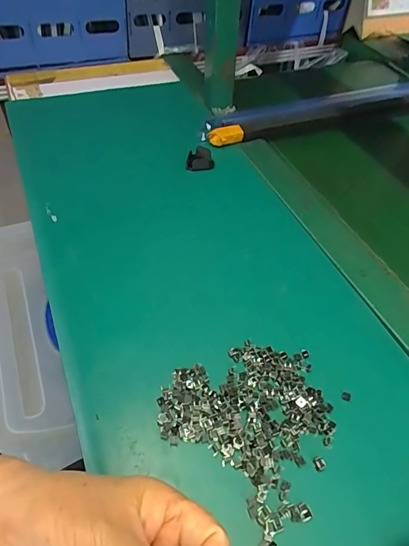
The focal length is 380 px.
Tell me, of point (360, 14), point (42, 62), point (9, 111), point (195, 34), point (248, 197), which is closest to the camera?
point (248, 197)

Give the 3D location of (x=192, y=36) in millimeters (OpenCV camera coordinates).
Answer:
(-24, -493, 800)

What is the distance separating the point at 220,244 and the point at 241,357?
0.766 feet

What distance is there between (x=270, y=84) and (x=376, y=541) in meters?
0.821

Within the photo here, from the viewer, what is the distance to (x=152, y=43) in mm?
806

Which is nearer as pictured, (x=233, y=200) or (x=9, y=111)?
(x=233, y=200)

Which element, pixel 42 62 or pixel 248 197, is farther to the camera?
pixel 42 62

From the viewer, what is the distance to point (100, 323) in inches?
22.68

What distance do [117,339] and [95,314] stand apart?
0.052m

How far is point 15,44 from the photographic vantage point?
635 millimetres

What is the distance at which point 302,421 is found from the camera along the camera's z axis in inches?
12.52

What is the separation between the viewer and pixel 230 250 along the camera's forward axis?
1.811 ft

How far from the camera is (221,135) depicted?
1.879ft

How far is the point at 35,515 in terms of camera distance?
185mm

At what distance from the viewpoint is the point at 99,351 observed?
59.0 cm

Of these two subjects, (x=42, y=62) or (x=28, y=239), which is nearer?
(x=42, y=62)

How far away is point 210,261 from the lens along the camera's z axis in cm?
56.6

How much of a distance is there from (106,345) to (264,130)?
0.408 metres

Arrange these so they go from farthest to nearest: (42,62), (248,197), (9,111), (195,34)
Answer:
(195,34) > (42,62) > (9,111) > (248,197)

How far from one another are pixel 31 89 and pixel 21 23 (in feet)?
0.311

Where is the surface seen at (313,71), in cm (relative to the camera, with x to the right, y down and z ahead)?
(24.7, -45.5, 86.7)

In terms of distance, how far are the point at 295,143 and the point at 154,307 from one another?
1.145ft

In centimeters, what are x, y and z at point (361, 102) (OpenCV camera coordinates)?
(26.0, -28.2, 63.6)
